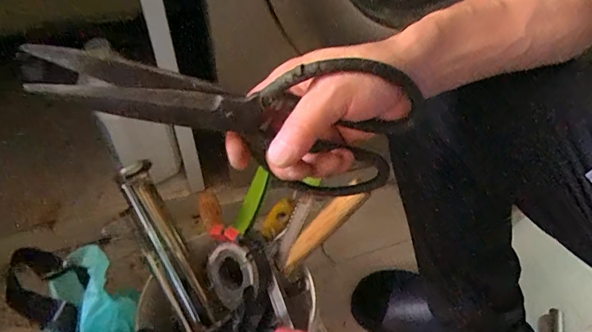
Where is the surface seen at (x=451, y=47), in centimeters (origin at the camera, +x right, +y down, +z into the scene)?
(11.6, -8.8, 30.5)

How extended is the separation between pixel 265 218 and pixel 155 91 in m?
0.33

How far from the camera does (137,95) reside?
269 millimetres

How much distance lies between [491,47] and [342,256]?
505 mm

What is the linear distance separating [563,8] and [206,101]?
30.0 centimetres

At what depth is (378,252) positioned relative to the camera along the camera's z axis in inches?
29.86

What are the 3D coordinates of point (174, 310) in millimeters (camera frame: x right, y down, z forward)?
(-159, 190, 538)

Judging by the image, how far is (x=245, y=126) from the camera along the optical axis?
0.942 feet

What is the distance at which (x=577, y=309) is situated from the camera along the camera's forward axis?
0.68 m

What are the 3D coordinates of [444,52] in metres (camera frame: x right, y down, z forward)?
(0.110, -0.084, 0.302)

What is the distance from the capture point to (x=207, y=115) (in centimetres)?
27.8

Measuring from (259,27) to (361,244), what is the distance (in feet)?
1.42

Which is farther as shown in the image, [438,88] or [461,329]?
[461,329]

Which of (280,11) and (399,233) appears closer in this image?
(280,11)

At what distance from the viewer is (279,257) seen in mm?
532

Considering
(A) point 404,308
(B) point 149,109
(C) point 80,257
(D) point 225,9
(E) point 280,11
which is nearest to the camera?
(B) point 149,109

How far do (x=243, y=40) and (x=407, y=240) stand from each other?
0.48 m

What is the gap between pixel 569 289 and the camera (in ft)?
2.27

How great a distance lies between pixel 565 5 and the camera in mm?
339

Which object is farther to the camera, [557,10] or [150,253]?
[150,253]

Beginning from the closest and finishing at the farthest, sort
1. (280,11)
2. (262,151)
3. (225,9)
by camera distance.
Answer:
(262,151)
(225,9)
(280,11)

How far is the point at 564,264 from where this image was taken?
2.277 ft

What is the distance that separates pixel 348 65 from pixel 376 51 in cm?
3.0
